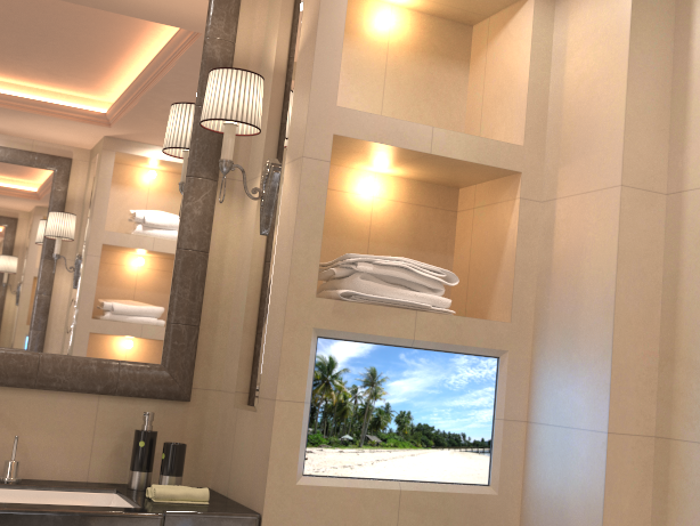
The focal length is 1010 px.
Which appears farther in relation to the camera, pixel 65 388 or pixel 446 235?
pixel 446 235

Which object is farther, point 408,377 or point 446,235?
point 446,235

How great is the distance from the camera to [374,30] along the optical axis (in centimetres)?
322

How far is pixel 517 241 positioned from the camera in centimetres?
294

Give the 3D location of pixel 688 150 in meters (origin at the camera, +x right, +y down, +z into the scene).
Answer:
(0.89, -0.30, 2.64)

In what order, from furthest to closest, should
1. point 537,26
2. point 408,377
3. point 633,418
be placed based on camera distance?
point 537,26
point 408,377
point 633,418

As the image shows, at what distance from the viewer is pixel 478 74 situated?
3.29 metres

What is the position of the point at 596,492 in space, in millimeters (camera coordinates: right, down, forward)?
(625, 578, 2576)

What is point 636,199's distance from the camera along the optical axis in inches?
104

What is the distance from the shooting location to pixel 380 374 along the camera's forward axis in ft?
9.05

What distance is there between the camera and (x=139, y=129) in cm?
300

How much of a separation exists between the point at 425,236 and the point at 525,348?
20.8 inches

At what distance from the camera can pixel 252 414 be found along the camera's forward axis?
2770 mm

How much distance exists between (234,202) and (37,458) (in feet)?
3.02

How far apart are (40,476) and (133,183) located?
86 centimetres

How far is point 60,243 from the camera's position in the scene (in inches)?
114

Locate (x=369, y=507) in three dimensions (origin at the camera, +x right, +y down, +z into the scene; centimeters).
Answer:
(5, 64, 270)

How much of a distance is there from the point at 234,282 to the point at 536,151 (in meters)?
1.00

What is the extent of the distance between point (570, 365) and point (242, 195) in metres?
1.12

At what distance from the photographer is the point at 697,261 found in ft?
8.38

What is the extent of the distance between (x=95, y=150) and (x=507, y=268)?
1.25 m

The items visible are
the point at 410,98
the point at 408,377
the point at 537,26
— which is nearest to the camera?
the point at 408,377

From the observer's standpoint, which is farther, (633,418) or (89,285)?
(89,285)
